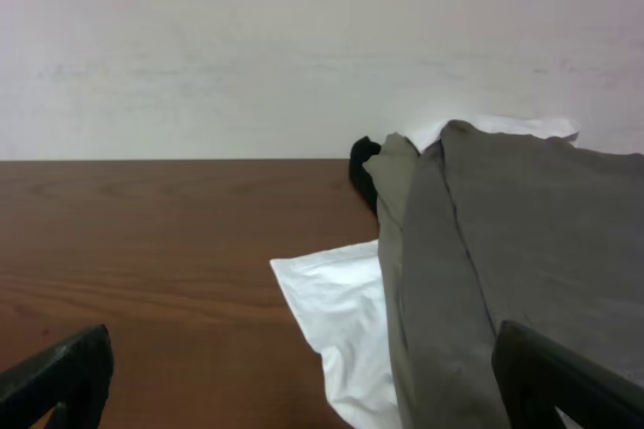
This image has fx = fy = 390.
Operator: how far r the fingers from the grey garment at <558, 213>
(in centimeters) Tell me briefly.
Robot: Roughly 38.2 centimetres.
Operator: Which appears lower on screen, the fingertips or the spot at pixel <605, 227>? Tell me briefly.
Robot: The fingertips are lower in the shot.
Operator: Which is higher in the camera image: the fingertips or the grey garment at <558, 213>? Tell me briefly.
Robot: In the camera image, the grey garment at <558, 213> appears higher than the fingertips.
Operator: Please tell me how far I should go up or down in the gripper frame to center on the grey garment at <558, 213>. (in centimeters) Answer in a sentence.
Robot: Go 8.6 centimetres down.
